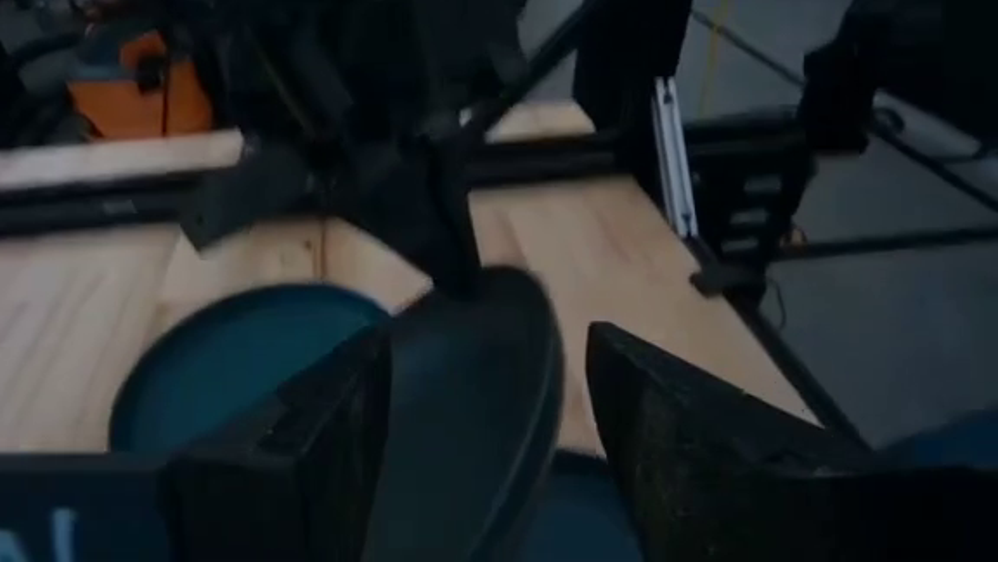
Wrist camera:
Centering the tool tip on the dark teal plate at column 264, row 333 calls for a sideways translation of 150 mm left.
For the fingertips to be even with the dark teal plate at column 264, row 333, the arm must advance 283 mm.
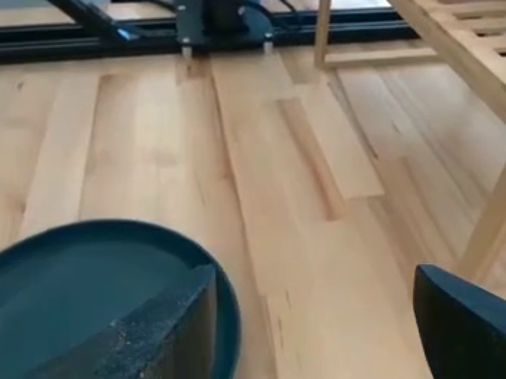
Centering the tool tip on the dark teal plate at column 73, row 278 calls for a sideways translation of 158 mm left.
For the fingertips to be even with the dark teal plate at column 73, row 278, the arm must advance 206 mm.
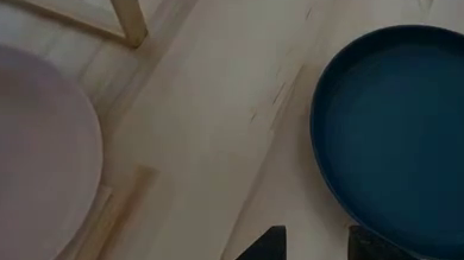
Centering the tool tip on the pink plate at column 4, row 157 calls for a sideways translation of 216 mm left.
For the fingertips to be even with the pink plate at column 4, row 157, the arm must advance 168 mm.
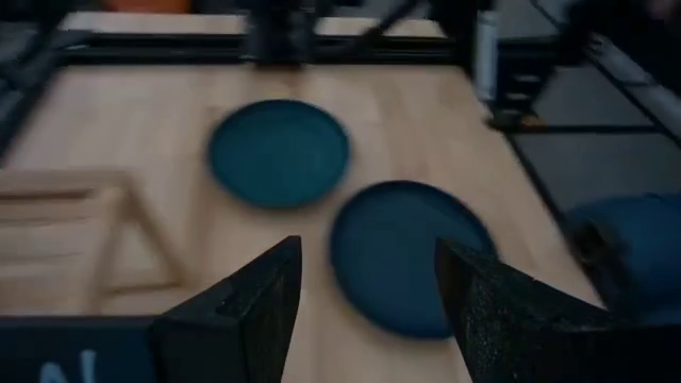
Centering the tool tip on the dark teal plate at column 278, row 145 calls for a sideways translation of 105 mm left.
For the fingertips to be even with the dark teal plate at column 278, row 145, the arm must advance 394 mm.
